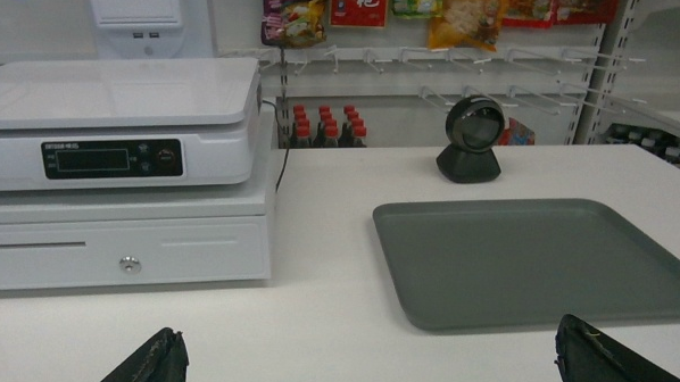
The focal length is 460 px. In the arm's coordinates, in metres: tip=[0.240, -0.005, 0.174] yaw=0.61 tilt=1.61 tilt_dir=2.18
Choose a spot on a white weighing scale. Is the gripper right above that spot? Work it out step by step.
White weighing scale: at (196, 225)
Where the gripper would land: below the image
Offset right in the image: about -0.136 m
Offset up in the image: about 0.343 m
Image right, in the arm's axes = (cos(yaw), sin(yaw)) = (cos(0.61), sin(0.61)) = (0.820, 0.573)
Image up, in the arm's axes = (-sin(yaw), cos(yaw)) = (-0.573, 0.820)
Move = offset right * image right + offset up * image up = -0.136 * (0.820, 0.573) + 0.343 * (-0.573, 0.820) = (-0.308, 0.203) m
New position = tip + move = (0.240, -0.005) + (-0.308, 0.203) = (-0.068, 0.198) m
Distance to move = sqrt((-0.308)^2 + 0.203^2) = 0.369 m
Lined up (within 0.02 m)? 0.369 >= 0.02, so no
